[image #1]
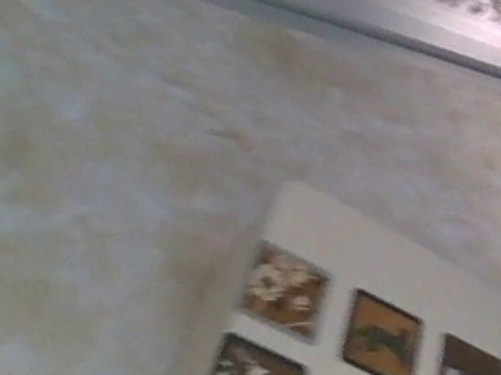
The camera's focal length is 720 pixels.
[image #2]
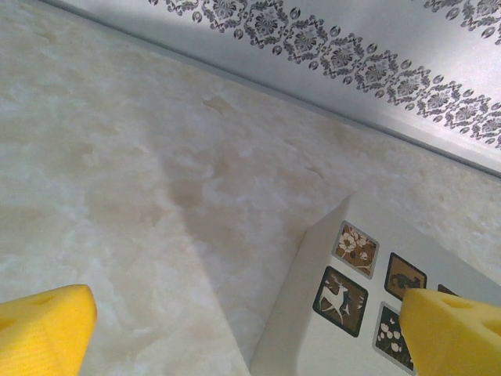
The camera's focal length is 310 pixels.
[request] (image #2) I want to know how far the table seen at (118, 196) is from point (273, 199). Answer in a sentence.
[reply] It comes to 168 mm.
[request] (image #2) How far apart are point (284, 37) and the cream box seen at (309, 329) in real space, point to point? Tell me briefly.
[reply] Looks like 377 mm.
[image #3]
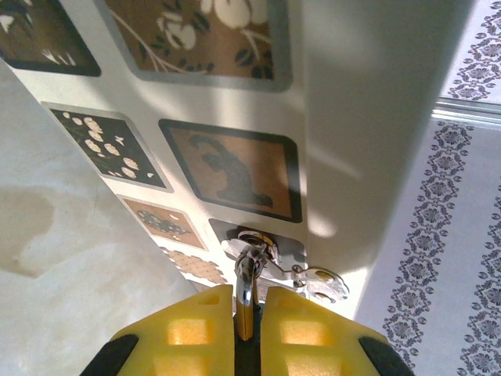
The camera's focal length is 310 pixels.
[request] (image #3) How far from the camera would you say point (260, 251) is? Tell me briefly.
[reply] Estimated at 81 mm.
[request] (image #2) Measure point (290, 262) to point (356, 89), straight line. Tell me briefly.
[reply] Around 309 mm.
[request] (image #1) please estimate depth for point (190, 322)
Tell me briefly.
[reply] Somewhere near 387 mm.
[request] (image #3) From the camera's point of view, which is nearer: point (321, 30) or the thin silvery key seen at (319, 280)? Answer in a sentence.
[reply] I'd say point (321, 30).
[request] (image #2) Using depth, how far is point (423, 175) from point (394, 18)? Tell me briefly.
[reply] Roughly 239 mm.
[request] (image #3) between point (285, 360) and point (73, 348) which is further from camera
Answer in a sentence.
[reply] That's point (73, 348).
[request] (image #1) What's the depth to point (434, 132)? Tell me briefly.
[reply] Depth: 552 mm.
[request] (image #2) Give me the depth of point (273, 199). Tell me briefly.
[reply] Close to 360 mm.
